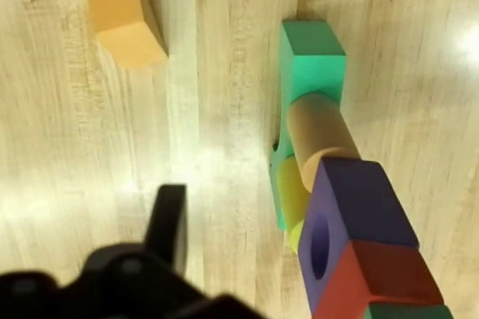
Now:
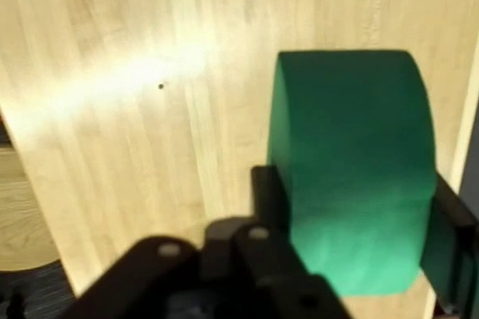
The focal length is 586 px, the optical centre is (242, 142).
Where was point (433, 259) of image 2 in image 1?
on the gripper
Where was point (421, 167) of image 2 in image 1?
moved
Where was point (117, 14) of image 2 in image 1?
hidden
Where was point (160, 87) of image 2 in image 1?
out of view
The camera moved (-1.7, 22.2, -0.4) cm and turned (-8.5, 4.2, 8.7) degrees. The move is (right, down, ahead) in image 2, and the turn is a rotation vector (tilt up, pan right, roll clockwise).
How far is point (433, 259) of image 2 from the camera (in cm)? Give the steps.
In image 1: it moves with the camera, so can't triangulate
Depth by eye: about 14.9 cm
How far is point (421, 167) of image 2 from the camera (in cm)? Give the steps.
In image 1: it moved, so can't triangulate
Depth by eye: about 14.6 cm
